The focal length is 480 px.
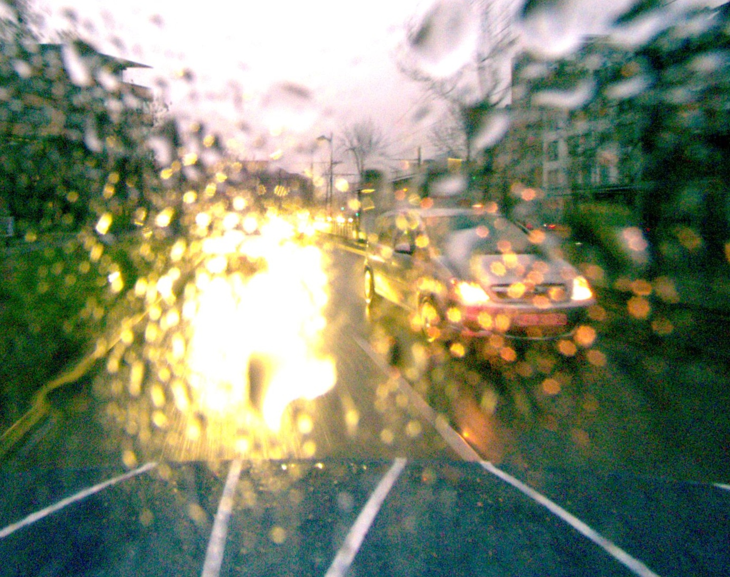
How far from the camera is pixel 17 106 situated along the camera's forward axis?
379 inches

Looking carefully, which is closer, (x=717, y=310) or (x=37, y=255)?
(x=717, y=310)

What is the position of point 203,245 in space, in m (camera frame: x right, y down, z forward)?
(-7.98, -2.01, 22.68)

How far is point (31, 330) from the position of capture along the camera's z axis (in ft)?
18.5

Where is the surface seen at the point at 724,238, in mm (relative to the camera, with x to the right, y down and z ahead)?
(12199, -2039, 20977)

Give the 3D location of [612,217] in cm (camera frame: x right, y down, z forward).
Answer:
(1047, -334, 2481)

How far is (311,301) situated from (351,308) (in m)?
0.88

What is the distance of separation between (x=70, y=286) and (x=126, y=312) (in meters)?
2.90

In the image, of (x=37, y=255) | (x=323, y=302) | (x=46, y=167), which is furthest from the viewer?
(x=46, y=167)

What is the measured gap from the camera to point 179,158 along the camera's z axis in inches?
1277

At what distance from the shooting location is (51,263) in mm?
12068

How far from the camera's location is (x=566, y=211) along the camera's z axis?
64.2 m

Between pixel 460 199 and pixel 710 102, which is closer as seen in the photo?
pixel 460 199

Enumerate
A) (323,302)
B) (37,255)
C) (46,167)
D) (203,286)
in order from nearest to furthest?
(323,302) → (203,286) → (37,255) → (46,167)

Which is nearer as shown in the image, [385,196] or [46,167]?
[385,196]

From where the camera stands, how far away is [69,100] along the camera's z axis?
9339 mm

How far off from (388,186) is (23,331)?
14.9 m

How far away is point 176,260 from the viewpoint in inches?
598

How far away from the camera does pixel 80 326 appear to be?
20.1ft

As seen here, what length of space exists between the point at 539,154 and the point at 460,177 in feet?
190

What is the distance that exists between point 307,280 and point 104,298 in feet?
17.9

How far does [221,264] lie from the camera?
1345 centimetres

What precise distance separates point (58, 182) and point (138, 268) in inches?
989
